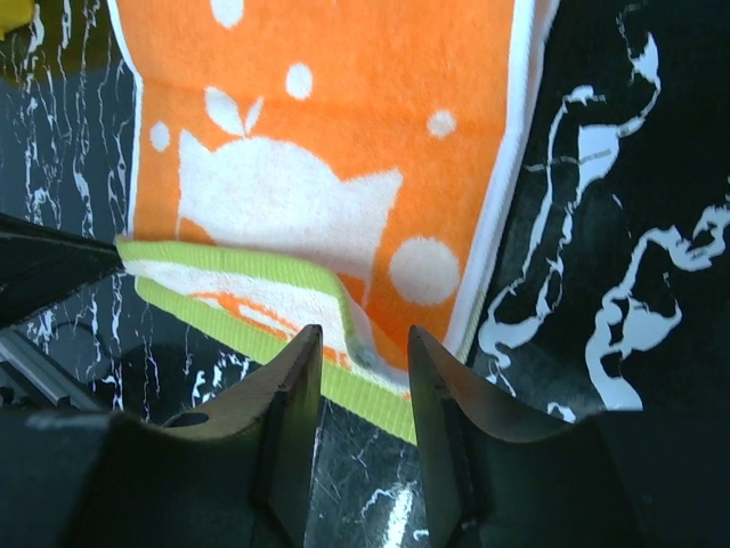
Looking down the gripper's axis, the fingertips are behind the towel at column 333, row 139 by 9.7 cm.
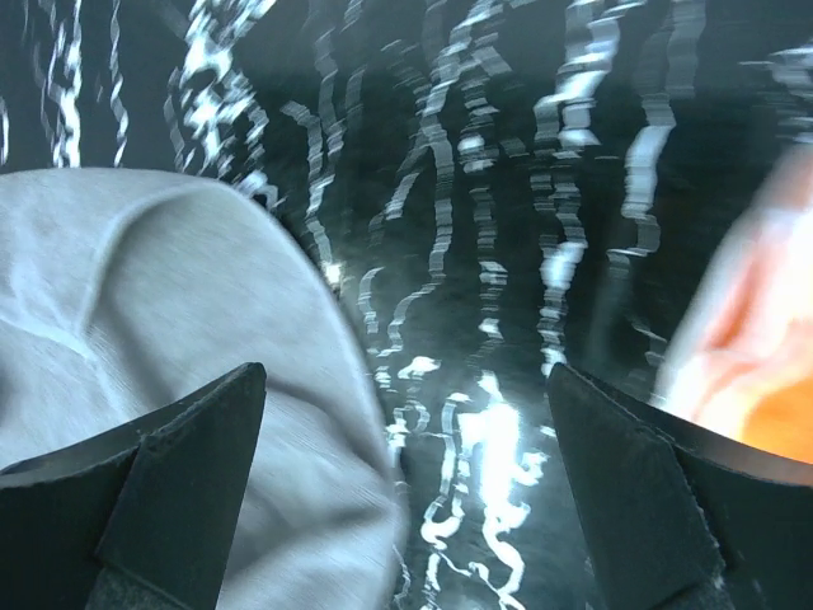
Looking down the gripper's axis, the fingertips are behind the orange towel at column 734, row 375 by 0.9 cm.
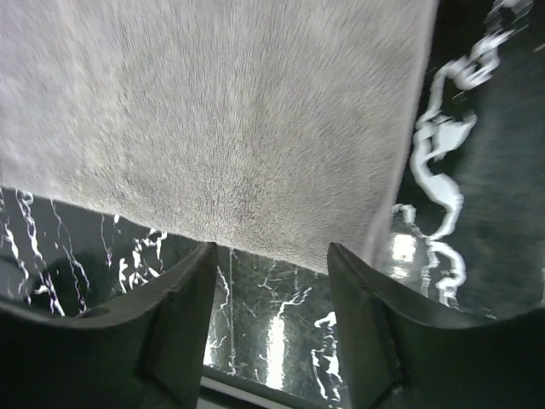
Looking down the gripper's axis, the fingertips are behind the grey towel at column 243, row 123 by 6.8 cm.
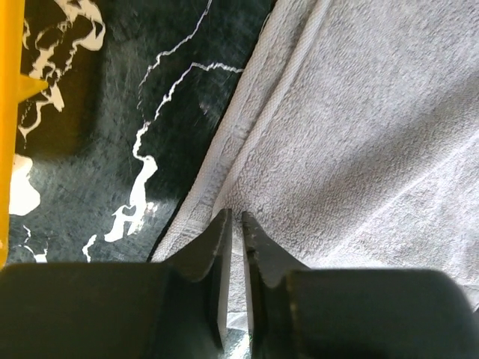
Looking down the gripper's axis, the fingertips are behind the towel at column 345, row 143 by 3.7 cm.
